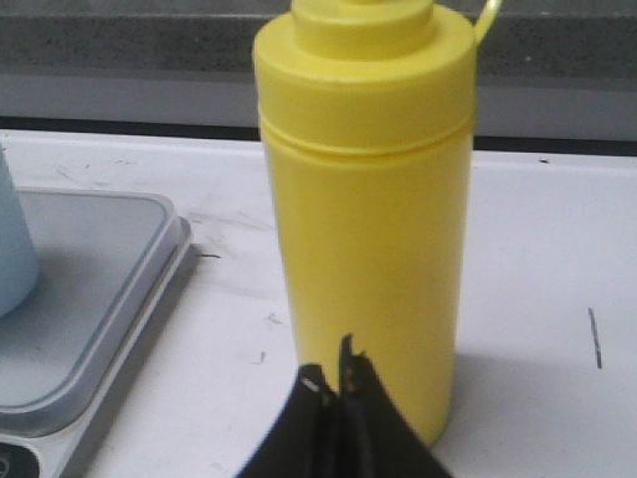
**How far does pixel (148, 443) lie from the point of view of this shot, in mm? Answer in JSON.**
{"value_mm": 258}

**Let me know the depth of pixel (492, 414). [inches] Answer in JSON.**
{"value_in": 10.2}

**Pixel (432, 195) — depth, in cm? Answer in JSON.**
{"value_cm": 16.3}

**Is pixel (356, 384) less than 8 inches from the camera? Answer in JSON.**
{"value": true}

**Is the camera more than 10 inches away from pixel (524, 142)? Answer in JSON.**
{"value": true}

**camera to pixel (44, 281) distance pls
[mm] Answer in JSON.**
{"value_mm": 292}

